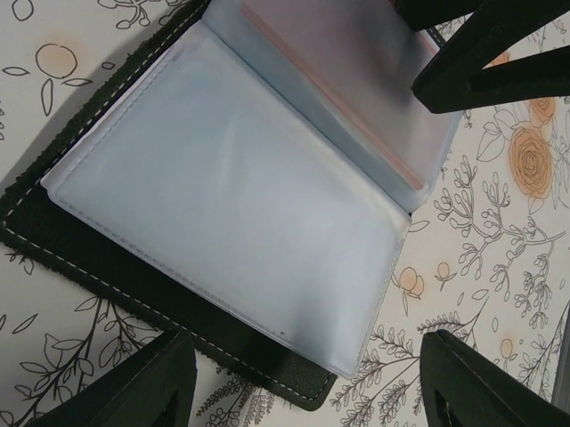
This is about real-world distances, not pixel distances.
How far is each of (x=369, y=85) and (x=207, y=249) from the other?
77mm

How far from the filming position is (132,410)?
0.065 m

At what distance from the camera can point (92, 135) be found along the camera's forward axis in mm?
92

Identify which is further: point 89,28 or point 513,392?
point 89,28

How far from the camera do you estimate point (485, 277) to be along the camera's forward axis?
169 millimetres

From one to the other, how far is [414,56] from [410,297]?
0.304 feet

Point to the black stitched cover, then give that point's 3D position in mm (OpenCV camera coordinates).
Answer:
(57, 240), at (-54, 6, 93)

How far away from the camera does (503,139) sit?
185 mm

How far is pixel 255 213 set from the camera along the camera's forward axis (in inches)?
4.23

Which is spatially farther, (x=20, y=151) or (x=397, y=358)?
(x=397, y=358)

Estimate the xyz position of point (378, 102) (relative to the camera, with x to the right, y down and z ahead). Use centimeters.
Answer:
(3.2, -3.8, 13.0)

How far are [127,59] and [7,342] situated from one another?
7.6 centimetres

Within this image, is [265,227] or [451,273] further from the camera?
[451,273]

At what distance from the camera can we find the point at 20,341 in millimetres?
91

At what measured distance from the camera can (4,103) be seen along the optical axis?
0.308 ft

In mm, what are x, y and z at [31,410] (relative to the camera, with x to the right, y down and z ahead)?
(-59, 46, 91)

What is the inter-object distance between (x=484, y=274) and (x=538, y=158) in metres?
0.078

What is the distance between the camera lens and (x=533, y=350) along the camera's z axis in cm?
18.2
